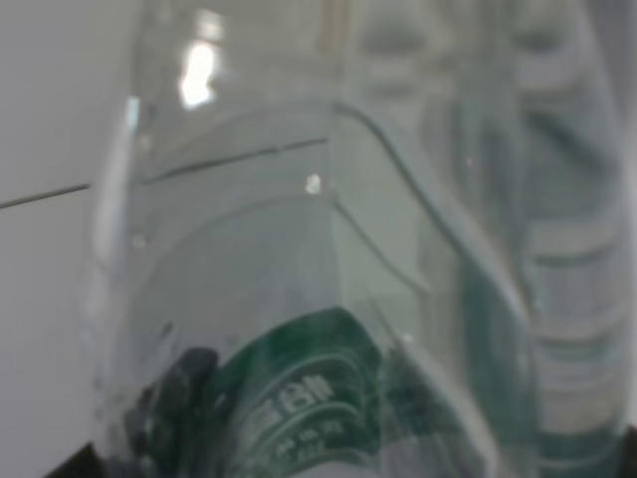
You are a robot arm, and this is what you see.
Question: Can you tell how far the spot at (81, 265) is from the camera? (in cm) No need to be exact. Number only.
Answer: 36

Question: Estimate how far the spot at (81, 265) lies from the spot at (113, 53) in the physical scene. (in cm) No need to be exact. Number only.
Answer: 13

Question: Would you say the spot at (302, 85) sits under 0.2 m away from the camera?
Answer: no

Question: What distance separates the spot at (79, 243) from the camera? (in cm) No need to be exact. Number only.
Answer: 36

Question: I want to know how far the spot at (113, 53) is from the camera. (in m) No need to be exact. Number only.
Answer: 0.37

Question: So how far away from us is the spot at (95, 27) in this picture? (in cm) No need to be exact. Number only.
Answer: 36

